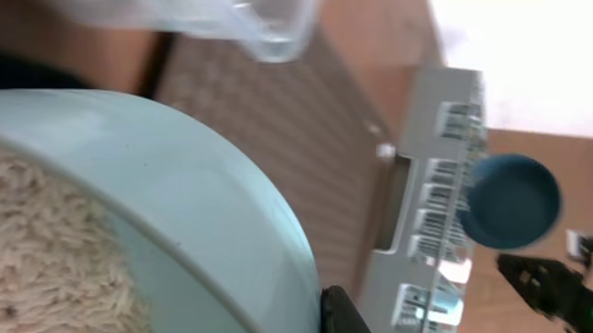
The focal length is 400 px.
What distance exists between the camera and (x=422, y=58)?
2.225ft

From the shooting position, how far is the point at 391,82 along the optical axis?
0.557m

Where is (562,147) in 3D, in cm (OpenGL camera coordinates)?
(70.3, 5.0, -101.3)

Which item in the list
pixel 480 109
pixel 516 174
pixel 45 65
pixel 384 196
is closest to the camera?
pixel 45 65

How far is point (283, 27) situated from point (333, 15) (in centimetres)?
25.6

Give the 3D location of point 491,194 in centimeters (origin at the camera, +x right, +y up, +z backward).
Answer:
(42.0, -5.9, -83.6)

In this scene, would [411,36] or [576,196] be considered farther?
[576,196]

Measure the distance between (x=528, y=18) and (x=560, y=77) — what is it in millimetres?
215

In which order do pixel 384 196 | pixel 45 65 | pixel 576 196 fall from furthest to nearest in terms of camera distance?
1. pixel 576 196
2. pixel 384 196
3. pixel 45 65

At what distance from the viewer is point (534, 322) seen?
3.165 ft

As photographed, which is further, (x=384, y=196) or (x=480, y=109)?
(x=480, y=109)

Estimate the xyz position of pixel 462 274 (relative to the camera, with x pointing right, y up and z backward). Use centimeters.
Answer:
(34.4, -22.4, -80.9)

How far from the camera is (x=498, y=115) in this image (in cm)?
102.4

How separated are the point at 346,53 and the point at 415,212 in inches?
10.84

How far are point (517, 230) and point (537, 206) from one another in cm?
6.2

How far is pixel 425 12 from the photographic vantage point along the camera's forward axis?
2.170ft

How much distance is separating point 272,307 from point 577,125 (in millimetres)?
1150

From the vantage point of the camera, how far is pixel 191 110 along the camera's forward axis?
241mm

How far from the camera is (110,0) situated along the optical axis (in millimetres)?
159

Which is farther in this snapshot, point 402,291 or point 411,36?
point 411,36

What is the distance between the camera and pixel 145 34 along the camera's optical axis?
0.678ft

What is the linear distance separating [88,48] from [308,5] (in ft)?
0.339

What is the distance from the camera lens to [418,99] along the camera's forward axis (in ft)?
2.086
